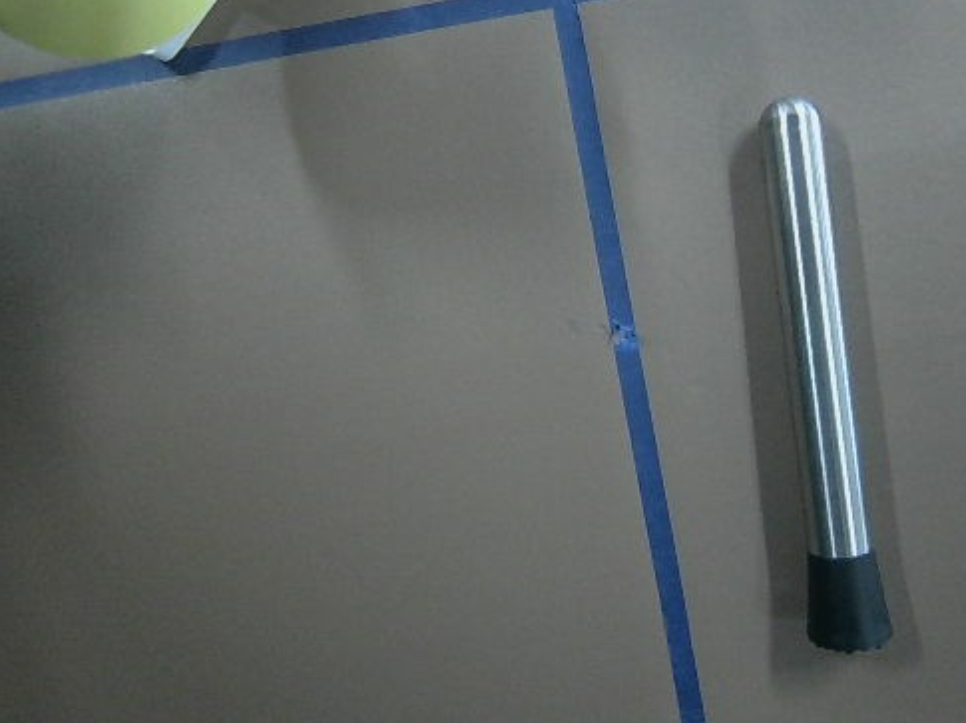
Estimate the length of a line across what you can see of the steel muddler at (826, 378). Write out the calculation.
Actual size ≈ 20.8 cm
Edges: (801, 100), (851, 651)
Apparent size = √((851 - 801)² + (651 - 100)²) = 553 px
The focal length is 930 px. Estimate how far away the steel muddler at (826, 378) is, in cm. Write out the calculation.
Distance from the camera = focal length · actual size / apparent size = 930 · 20.8 / 553 = 35.0 cm
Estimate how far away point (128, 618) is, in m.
0.370
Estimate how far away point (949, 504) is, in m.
0.370
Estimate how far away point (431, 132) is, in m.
0.359
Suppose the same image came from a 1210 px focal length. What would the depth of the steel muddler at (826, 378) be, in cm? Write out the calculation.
Distance from the camera = focal length · actual size / apparent size = 1210 · 20.8 / 553 = 45.5 cm
